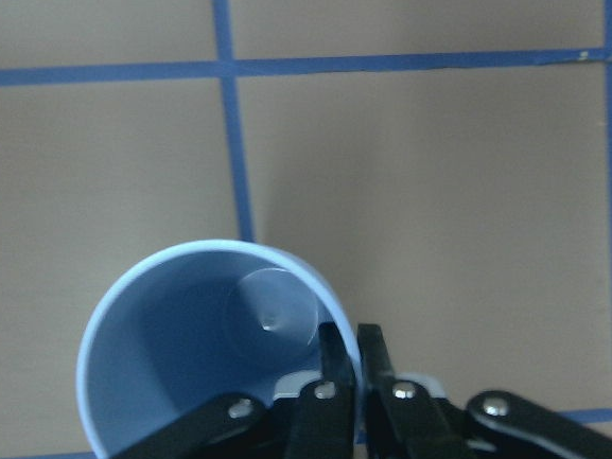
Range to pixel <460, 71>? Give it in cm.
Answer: 30.0
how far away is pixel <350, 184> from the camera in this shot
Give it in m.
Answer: 0.307
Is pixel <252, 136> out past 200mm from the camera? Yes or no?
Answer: yes
